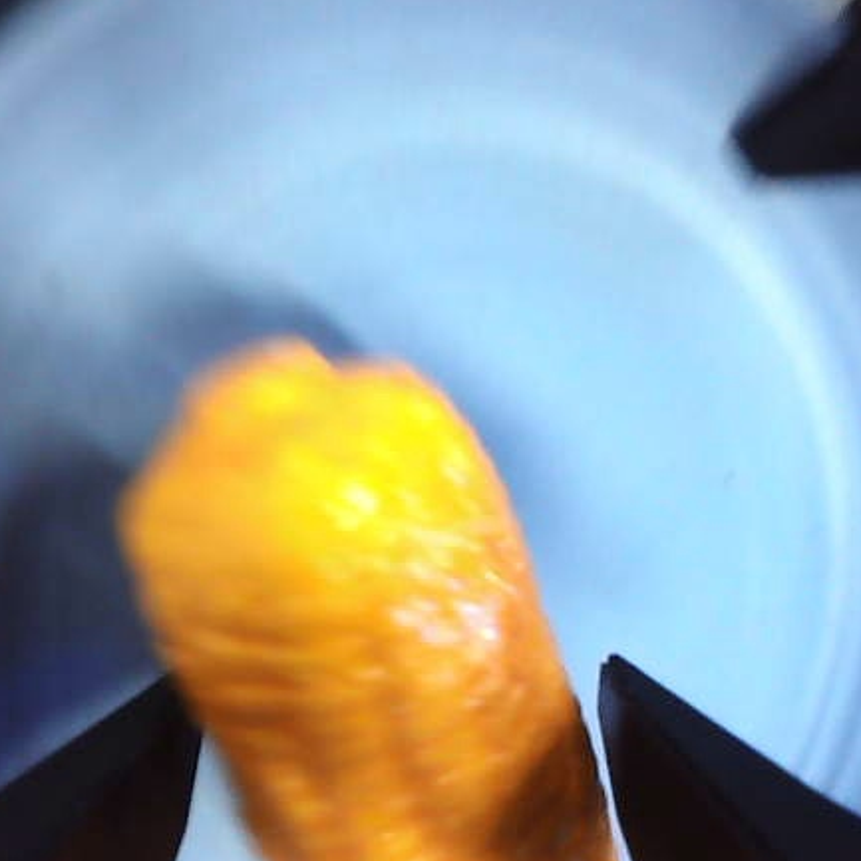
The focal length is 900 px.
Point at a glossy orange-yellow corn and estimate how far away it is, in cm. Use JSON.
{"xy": [348, 627], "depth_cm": 10.0}
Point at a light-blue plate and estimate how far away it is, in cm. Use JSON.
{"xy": [748, 428], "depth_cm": 19.8}
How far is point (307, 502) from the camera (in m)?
0.101
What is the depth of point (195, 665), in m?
0.106
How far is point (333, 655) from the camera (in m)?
0.101
